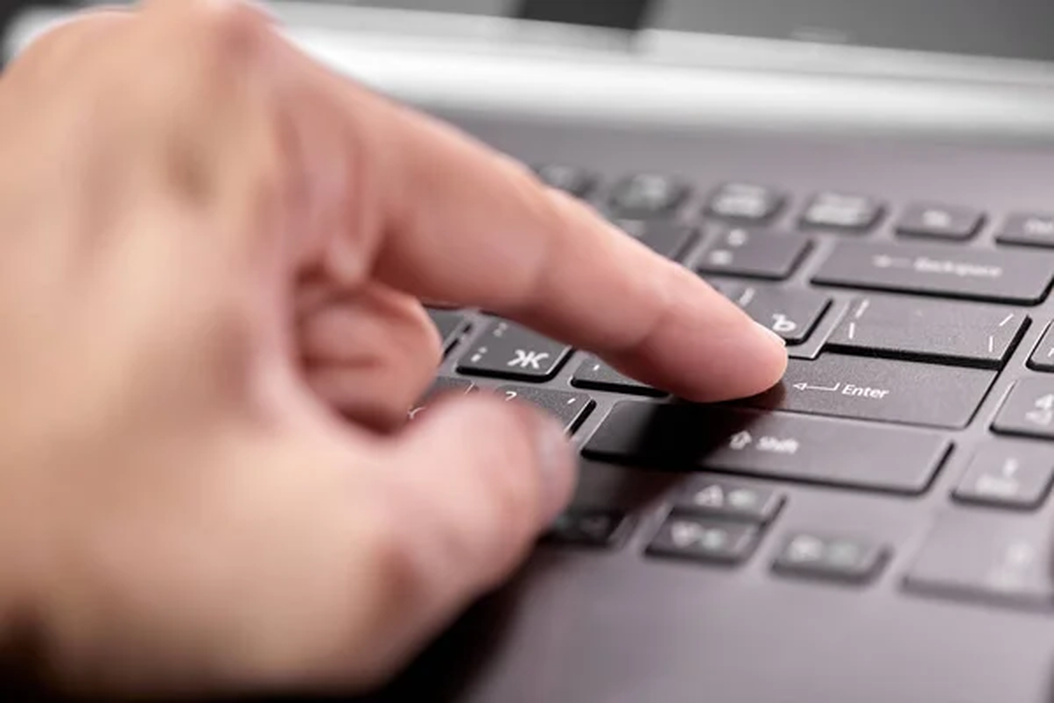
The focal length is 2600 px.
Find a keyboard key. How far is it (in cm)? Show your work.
Pixel: (770, 447)
Opposite edges: (594, 433), (942, 461)
Apparent span = √((942 − 594)² + (461 − 433)²) = 349 px
Real span ≈ 5.0 cm
Depth = focal length × real span ÷ apparent span = 2600 × 5.0 ÷ 349 = 37.2 cm
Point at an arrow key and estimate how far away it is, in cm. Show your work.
Pixel: (728, 501)
Opposite edges: (677, 496), (782, 505)
Apparent span = √((782 − 677)² + (505 − 496)²) = 105 px
Real span ≈ 1.5 cm
Depth = focal length × real span ÷ apparent span = 2600 × 1.5 ÷ 105 = 37.1 cm
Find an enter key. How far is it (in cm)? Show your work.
Pixel: (880, 391)
Opposite edges: (747, 401), (984, 394)
Apparent span = √((984 − 747)² + (401 − 394)²) = 237 px
Real span ≈ 3.5 cm
Depth = focal length × real span ÷ apparent span = 2600 × 3.5 ÷ 237 = 38.4 cm
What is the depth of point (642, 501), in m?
0.36
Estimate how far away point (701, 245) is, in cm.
45.8
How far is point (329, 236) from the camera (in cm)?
32.6
